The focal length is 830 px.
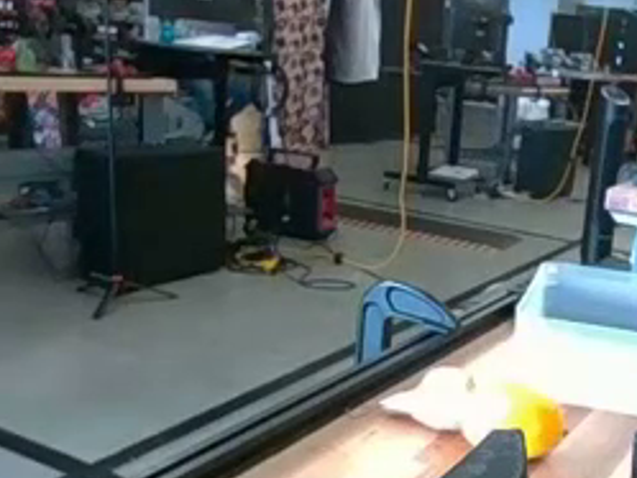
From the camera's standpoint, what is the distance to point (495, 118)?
5531 millimetres

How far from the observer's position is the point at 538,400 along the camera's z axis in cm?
50.0

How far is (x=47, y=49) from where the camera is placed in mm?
3912

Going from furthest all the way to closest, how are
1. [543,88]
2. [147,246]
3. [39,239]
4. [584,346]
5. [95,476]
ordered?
[543,88] → [39,239] → [147,246] → [95,476] → [584,346]

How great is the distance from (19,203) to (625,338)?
3803 millimetres

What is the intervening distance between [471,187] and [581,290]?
5.005 metres

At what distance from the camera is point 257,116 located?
4.787m

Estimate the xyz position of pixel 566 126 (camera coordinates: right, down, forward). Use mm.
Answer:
(1592, -737, 5237)

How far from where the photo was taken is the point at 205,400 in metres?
2.693

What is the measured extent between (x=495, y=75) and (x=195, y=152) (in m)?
2.047

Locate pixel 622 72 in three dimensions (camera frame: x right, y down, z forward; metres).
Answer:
(1.822, -1.017, 4.845)

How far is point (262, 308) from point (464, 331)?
297.6 centimetres

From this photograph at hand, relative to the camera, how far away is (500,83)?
203.78 inches

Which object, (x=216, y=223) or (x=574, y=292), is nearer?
(x=574, y=292)

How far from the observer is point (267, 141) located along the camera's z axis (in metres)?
4.713

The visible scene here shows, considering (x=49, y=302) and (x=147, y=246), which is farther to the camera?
(x=147, y=246)

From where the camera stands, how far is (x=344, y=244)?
476.1cm

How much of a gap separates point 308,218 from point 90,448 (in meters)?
2.447

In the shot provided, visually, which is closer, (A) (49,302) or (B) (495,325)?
(B) (495,325)

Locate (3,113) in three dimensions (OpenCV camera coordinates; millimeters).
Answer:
(-1351, -539, 4170)

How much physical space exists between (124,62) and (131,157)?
21.18 inches

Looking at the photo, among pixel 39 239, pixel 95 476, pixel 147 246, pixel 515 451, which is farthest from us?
pixel 39 239

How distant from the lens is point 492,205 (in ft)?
18.389
